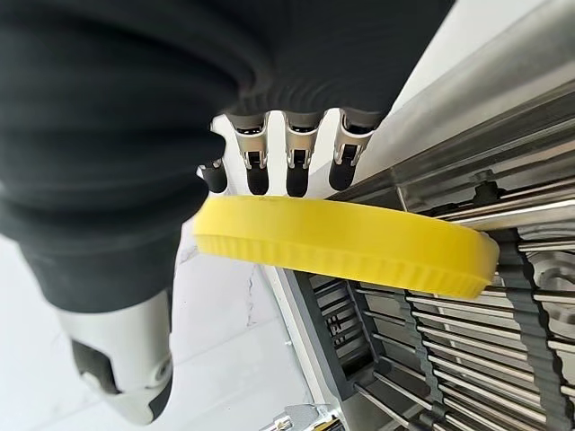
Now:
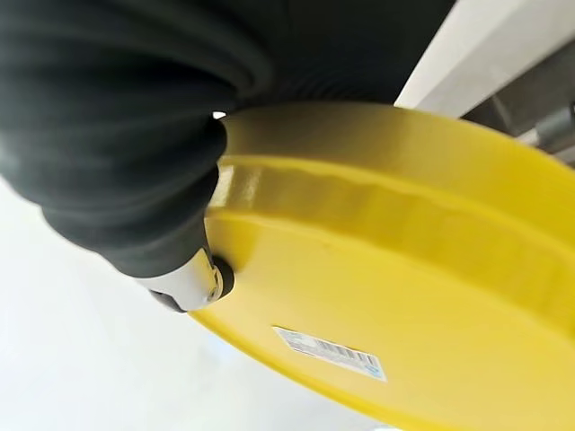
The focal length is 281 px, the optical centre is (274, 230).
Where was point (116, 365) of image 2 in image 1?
[14, 383]
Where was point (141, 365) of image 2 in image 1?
[45, 381]
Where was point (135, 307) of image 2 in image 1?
[38, 319]
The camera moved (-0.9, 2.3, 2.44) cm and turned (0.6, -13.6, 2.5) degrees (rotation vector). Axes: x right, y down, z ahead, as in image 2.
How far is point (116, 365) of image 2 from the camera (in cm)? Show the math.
Match in image 1: (14, 383)
Lens distortion: small
Without the rotation = (14, 383) rotated by (-0.6, 13.6, -2.5) degrees = (122, 370)
Disparity in x = 122 - 116 = 6 px, too small to triangulate
Depth by eye ~ 43.0 cm
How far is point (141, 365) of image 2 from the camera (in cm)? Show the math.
Match in image 1: (45, 381)
Lens distortion: small
Without the rotation = (45, 381) rotated by (-0.6, 13.6, -2.5) degrees = (144, 371)
Disparity in y = 371 - 365 = 6 px, too small to triangulate
Depth by eye ~ 43.4 cm
